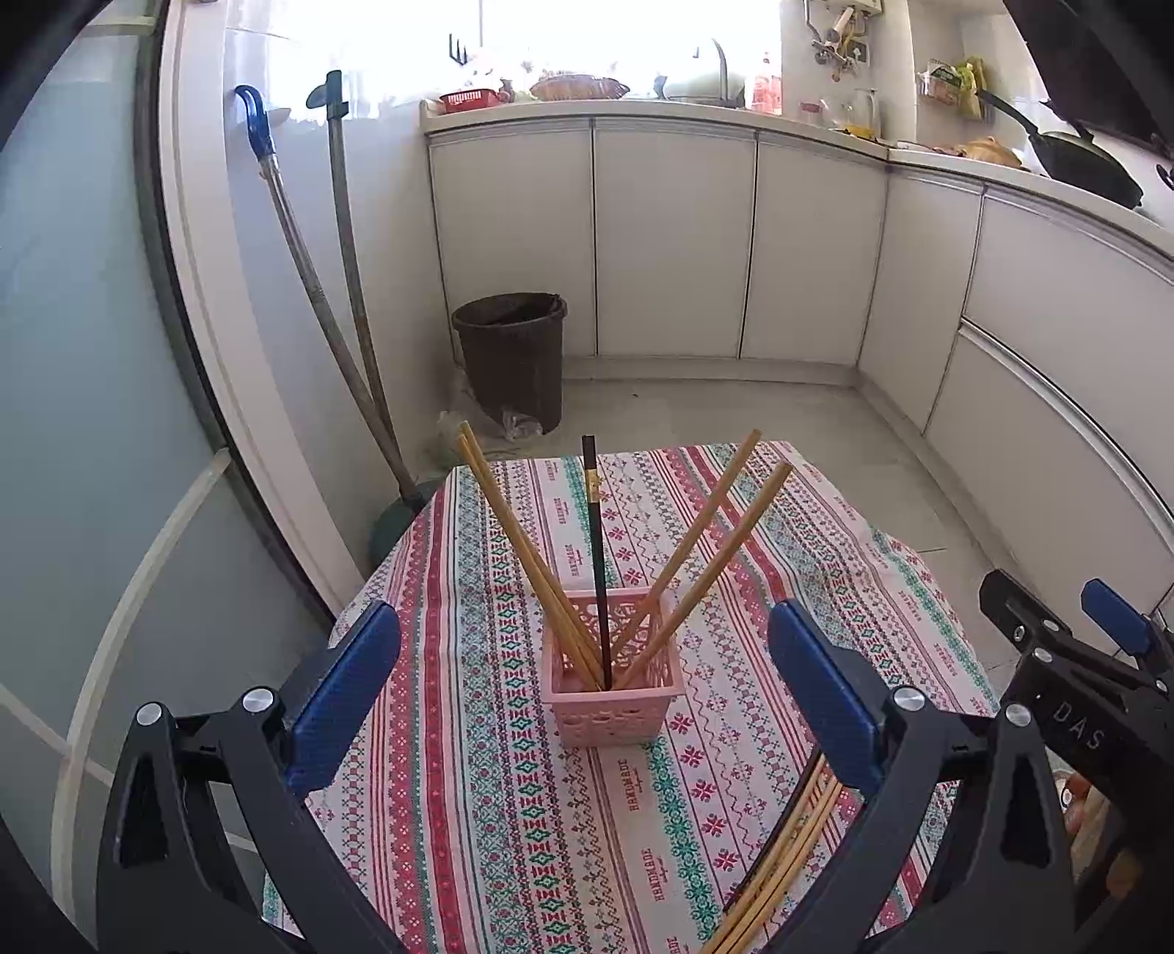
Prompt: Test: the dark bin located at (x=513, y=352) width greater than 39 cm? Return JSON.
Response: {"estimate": false}

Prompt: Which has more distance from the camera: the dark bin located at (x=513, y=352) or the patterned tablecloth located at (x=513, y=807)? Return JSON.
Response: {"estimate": "dark bin"}

